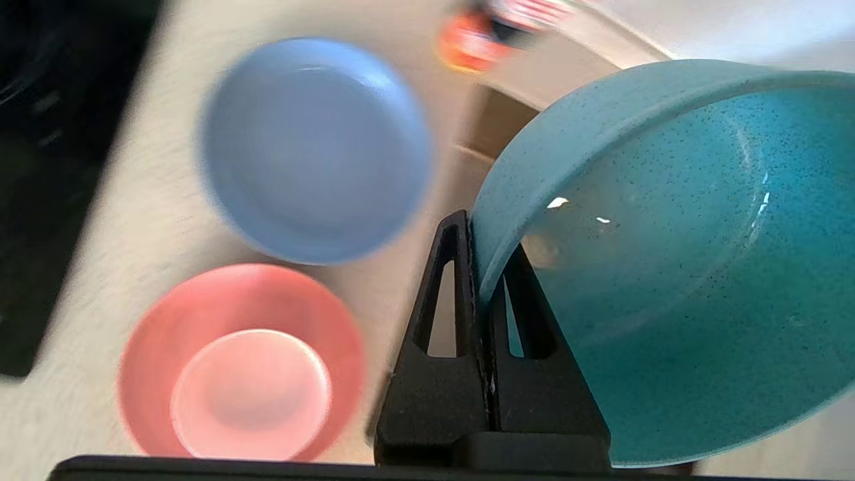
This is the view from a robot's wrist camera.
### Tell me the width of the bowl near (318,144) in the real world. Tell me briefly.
The bowl near (318,144) has a width of 7.9 inches.

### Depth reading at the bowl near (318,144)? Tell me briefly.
The camera is separated from the bowl near (318,144) by 15.9 inches.

